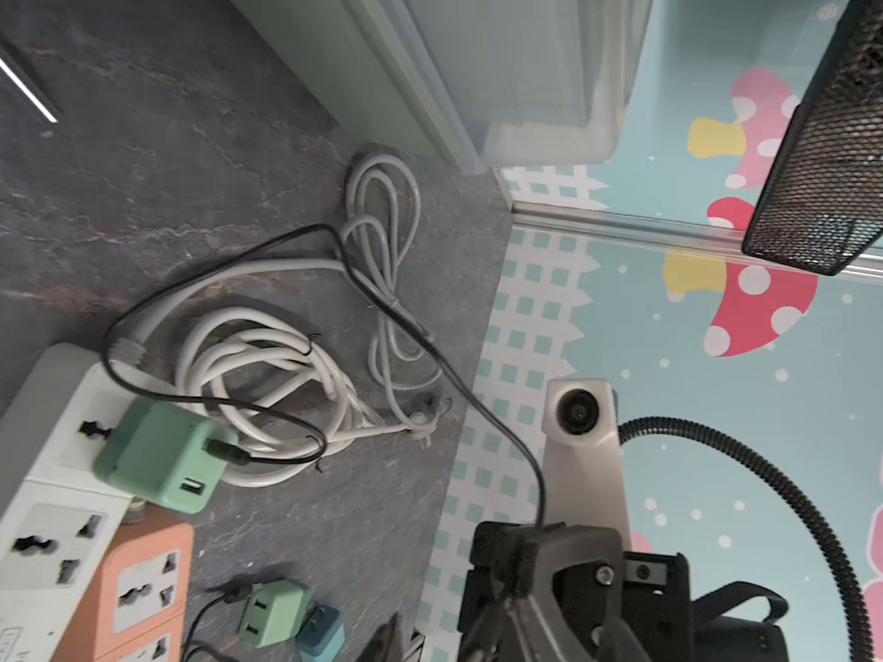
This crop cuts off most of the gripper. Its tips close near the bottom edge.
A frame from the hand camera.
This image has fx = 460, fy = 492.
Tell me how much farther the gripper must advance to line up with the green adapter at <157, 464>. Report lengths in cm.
10.8 centimeters
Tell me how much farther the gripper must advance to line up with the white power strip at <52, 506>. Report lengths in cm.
9.5 centimeters
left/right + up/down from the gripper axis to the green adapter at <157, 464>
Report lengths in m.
left 0.152 meters, down 0.029 meters
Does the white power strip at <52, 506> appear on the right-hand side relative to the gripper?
no
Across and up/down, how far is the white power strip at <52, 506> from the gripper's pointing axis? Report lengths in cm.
left 19.4 centimeters, down 4.2 centimeters
